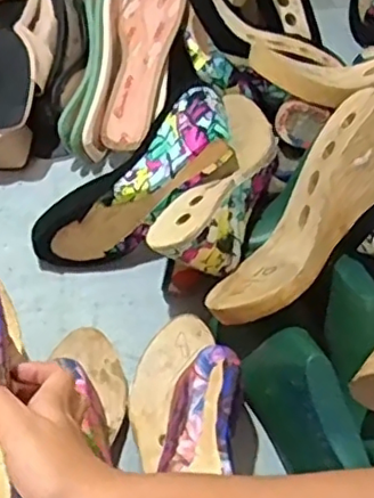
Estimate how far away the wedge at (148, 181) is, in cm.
66.2
